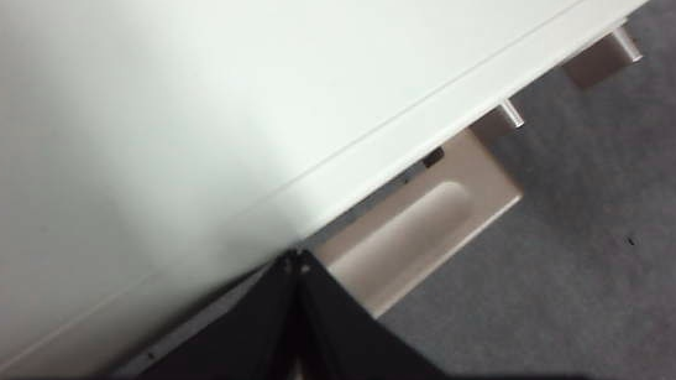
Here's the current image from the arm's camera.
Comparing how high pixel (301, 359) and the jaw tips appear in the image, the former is lower.
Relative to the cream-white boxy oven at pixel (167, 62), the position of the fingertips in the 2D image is lower.
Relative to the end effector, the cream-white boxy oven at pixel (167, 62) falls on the left.
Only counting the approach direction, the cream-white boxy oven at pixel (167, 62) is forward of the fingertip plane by 3.1 cm.
